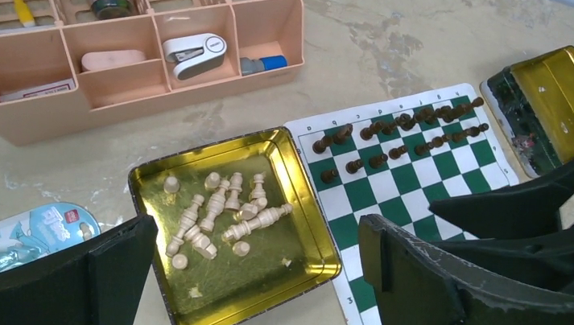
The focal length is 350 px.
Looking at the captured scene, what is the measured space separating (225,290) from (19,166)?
0.789 feet

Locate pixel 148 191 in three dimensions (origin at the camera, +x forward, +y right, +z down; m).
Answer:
(0.361, -0.146, 0.030)

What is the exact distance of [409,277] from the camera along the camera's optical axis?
101mm

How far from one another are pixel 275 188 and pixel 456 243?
0.676 feet

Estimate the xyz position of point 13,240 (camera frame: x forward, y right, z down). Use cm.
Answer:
(31.6, -25.7, 7.4)

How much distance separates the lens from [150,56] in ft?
1.227

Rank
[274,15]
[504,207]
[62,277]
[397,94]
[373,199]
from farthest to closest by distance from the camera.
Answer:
[397,94] > [373,199] > [274,15] > [504,207] > [62,277]

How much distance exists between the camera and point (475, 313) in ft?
0.223

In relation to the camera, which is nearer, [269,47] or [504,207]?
[504,207]

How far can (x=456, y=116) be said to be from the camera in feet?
1.624

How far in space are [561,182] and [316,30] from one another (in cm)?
34.8

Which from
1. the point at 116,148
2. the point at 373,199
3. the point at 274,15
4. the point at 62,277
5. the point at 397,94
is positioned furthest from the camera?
the point at 397,94

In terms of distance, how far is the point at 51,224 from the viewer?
1.079 ft

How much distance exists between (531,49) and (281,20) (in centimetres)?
48.8

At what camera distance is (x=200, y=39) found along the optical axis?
37.5 centimetres

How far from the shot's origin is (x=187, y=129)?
396mm

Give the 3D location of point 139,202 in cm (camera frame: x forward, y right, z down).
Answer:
(32.9, -14.2, 3.8)

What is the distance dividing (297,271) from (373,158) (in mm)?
171

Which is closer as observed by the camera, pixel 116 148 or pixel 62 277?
pixel 62 277

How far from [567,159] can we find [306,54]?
1.500 feet

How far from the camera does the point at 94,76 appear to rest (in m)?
0.329

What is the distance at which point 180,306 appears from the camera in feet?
1.116
